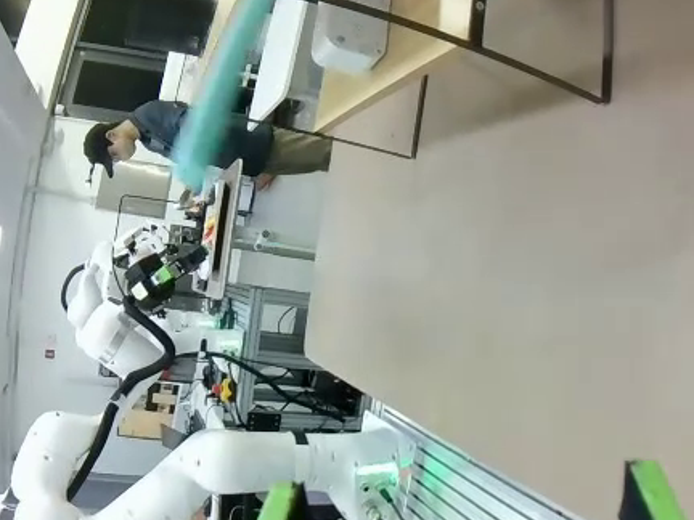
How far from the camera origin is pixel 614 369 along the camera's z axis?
1.465ft

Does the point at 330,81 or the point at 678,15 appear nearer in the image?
the point at 678,15

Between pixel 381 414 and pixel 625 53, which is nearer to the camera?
pixel 625 53

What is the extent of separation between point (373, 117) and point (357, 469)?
2.079 ft

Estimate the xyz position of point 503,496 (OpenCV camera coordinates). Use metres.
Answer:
(0.214, 0.324, 0.736)

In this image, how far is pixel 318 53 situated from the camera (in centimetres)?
60.5

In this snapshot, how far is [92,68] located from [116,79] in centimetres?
29.6

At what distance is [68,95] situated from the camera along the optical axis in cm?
541.1

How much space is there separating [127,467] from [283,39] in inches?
189.63

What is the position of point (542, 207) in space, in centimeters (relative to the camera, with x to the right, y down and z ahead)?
(19.8, -5.6, 57.2)

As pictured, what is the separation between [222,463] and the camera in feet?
2.912

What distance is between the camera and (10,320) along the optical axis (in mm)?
5032

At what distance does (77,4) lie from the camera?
16.622 feet

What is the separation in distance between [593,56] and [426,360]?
0.423 m

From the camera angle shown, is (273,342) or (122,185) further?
(122,185)

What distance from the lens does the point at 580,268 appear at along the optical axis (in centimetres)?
50.5

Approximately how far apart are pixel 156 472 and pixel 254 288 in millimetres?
1495

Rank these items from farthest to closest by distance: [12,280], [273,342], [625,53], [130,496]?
1. [12,280]
2. [273,342]
3. [130,496]
4. [625,53]

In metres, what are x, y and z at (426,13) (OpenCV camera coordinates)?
(0.071, -0.234, 0.515)

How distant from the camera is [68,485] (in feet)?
3.007

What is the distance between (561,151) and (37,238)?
584.1 centimetres

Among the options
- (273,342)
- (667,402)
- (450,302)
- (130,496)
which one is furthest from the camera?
(273,342)

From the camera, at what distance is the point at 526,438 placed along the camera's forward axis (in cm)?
53.2
